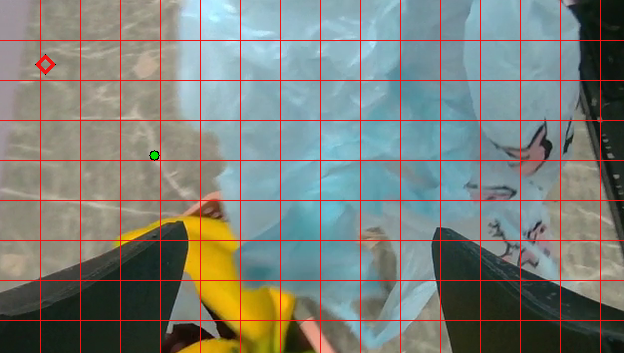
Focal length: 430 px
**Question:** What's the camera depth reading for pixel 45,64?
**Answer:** 62.7cm.

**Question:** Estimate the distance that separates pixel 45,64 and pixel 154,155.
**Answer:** 25.1cm.

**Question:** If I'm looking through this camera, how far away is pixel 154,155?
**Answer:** 53.2cm.

